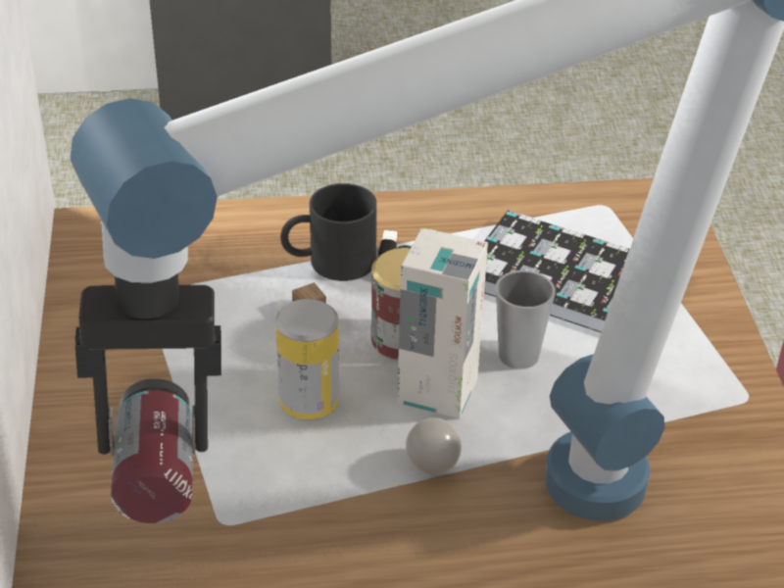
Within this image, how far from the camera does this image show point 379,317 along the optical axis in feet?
5.319

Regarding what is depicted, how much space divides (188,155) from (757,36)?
480mm

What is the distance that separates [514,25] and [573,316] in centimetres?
66.8

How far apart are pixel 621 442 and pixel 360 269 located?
463 mm

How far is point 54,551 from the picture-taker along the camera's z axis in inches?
56.48

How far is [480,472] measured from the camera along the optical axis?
1.524 meters

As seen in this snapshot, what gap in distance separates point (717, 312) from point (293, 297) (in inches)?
19.65

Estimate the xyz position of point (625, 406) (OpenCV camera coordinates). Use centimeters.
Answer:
(22.3, 10.7, 139.6)

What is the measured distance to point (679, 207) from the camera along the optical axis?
1275 millimetres

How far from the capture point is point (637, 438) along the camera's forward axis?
1.419 m

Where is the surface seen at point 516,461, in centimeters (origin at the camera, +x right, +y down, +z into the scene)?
(13.1, 17.5, 153.7)

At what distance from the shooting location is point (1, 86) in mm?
1506

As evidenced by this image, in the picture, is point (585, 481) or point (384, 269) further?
point (384, 269)

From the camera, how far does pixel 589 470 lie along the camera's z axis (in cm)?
146.1

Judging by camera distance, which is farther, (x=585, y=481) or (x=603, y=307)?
(x=603, y=307)

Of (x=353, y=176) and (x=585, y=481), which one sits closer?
(x=585, y=481)

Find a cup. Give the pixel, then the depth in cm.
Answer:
[522, 317], 158.4 cm

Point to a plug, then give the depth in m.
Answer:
(387, 242), 1.789 m

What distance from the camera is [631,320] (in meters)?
1.349
